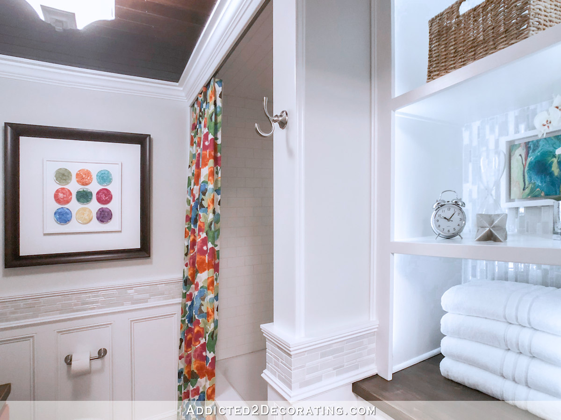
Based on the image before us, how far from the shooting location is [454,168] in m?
0.97

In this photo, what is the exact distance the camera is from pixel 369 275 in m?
1.01

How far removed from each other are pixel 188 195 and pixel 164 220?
0.98 feet

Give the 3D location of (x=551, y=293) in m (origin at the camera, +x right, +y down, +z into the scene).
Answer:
(0.67, 0.21, 0.74)

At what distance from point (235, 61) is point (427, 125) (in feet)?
3.89

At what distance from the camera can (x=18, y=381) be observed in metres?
1.80

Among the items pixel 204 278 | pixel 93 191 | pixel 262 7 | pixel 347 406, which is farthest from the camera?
pixel 93 191

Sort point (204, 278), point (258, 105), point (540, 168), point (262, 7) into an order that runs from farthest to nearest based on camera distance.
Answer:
point (258, 105) > point (204, 278) > point (262, 7) > point (540, 168)

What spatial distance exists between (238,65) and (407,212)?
1350 millimetres

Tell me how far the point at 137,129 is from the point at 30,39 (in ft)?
2.35

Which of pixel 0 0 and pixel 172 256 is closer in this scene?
pixel 0 0

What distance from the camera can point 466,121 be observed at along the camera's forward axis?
948 mm

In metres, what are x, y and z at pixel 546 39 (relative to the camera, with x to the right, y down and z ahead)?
(0.53, -0.34, 0.60)

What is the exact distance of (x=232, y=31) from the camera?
1.30 meters

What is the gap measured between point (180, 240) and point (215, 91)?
116cm

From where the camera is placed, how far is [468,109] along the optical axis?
34.9 inches

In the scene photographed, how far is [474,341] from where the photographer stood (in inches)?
33.1

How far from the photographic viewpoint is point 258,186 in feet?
8.29

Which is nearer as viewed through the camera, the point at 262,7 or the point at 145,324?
the point at 262,7

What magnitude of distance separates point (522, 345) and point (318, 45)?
0.97 metres

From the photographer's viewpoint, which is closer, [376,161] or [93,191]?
[376,161]

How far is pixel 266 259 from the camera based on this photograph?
2.56 metres

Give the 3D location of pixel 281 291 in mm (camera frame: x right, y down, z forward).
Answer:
(2, 257, 941)
